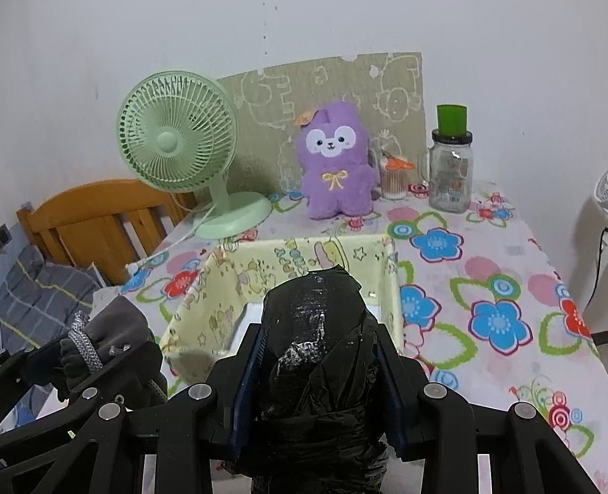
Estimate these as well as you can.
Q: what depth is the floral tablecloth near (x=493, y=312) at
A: 309 millimetres.
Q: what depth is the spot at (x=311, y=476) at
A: 76 millimetres.
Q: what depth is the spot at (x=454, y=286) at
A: 359 millimetres.
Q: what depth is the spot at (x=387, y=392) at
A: 81 millimetres.
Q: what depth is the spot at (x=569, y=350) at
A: 232 millimetres.
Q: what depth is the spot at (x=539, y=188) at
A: 561 millimetres.
